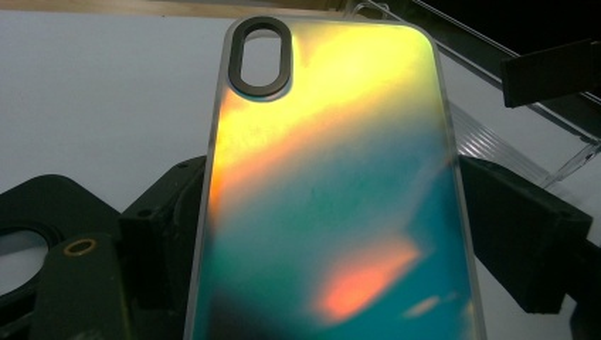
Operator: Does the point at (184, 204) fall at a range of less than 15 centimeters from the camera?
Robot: yes
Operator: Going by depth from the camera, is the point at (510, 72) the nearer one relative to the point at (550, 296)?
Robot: no
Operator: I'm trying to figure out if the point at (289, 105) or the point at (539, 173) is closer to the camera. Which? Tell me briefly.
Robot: I'd say the point at (289, 105).
